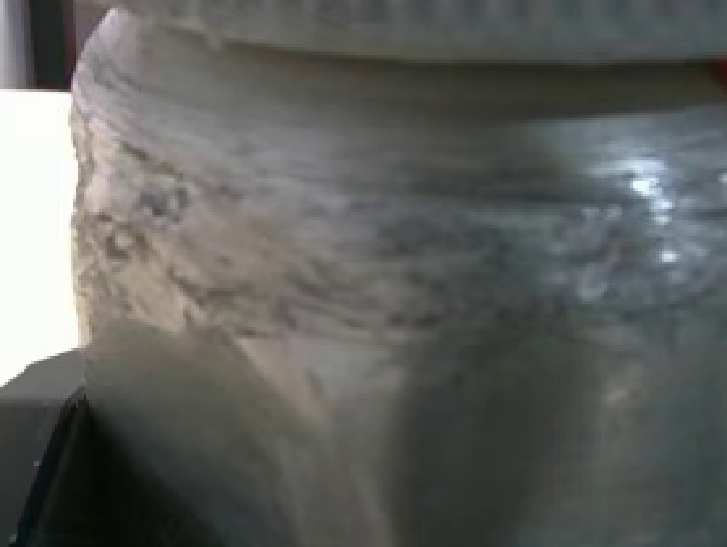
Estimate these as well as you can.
A string stretched from the surface at (x=71, y=529) to the surface at (x=145, y=64) would measure 3.3 centimeters.
A string stretched from the surface at (x=126, y=69) to the surface at (x=168, y=529) would measure 3.0 centimeters.
A string stretched from the surface at (x=166, y=69) to the surface at (x=328, y=320) would measure 1.8 centimeters.
Measured from the camera, the surface at (x=168, y=529) is 6.9 centimeters away.
The depth of the surface at (x=166, y=69) is 6.2 centimeters.
